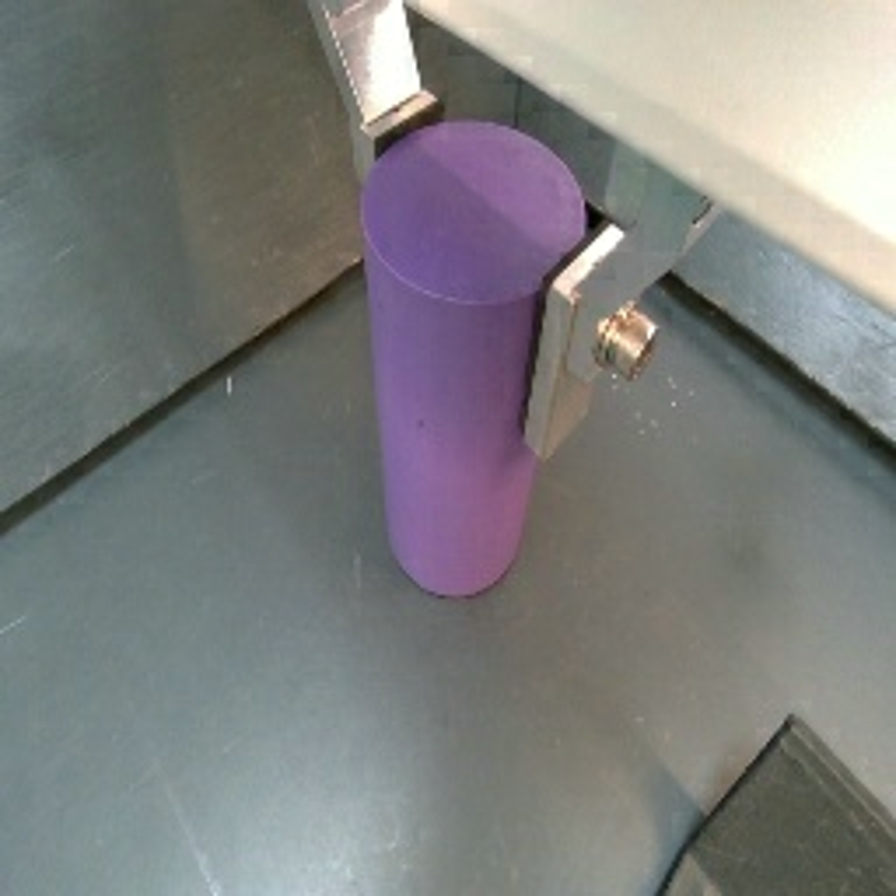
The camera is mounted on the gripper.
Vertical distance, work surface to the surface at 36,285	0.043 meters.
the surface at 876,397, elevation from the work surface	0.017 meters.
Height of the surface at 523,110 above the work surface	0.021 meters.
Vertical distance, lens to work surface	0.177 meters.
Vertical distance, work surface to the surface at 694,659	0.000 meters.
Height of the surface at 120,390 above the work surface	0.015 meters.
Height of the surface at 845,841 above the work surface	0.031 meters.
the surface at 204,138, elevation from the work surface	0.053 meters.
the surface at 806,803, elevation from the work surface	0.030 meters.
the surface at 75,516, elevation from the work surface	0.000 meters.
